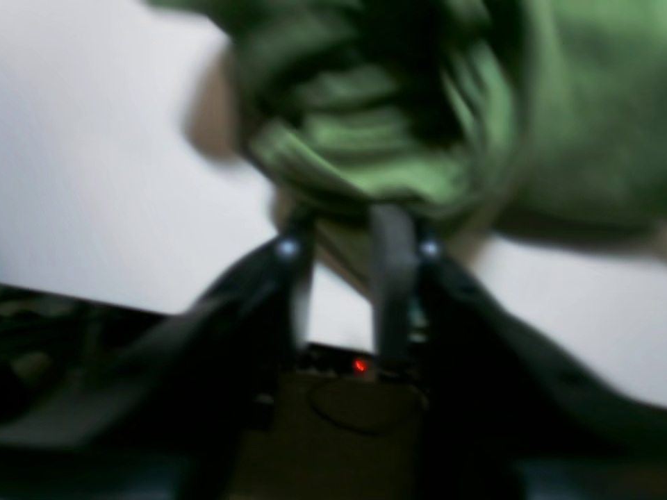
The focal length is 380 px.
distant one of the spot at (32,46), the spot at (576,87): spot at (32,46)
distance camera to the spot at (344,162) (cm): 14
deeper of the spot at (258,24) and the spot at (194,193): spot at (194,193)
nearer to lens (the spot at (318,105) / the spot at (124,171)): spot at (318,105)
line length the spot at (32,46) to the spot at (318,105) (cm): 17
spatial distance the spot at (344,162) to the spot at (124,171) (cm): 12
